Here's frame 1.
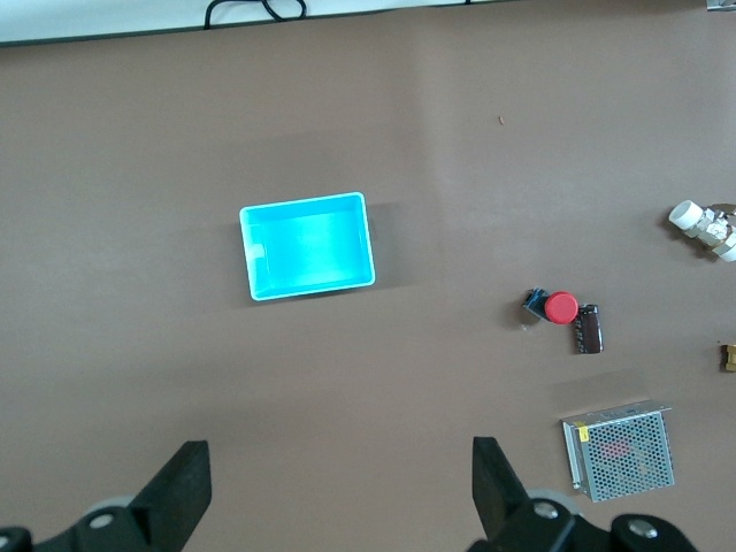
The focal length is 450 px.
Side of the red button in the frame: right.
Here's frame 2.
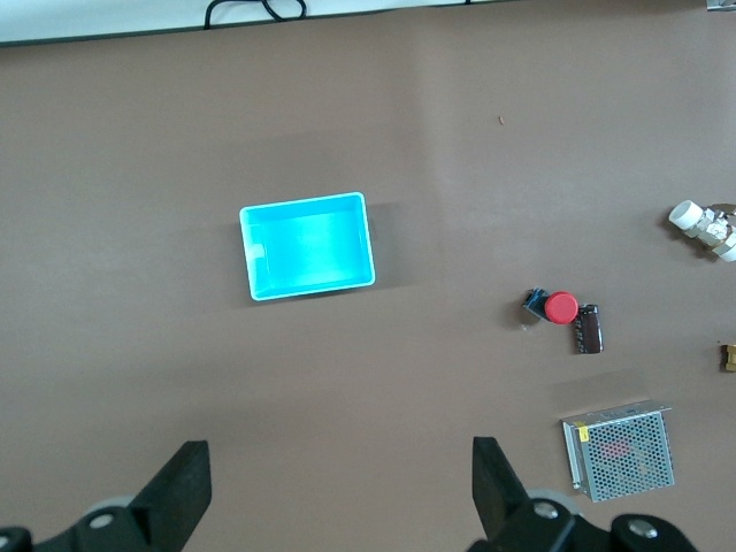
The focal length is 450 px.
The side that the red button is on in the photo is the right.
